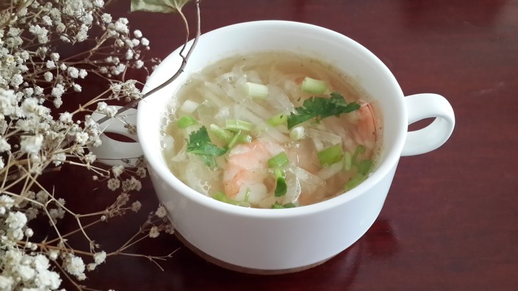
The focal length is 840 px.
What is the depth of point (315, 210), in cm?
32.0
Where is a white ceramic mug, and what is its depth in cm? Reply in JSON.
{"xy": [303, 222], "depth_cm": 32.4}
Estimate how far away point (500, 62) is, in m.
0.455
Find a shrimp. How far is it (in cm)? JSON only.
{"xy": [249, 171], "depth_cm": 36.5}
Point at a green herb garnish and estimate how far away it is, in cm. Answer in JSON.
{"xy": [320, 108], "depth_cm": 38.8}
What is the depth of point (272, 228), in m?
0.325
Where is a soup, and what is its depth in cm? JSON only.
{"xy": [271, 131], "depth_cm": 38.2}
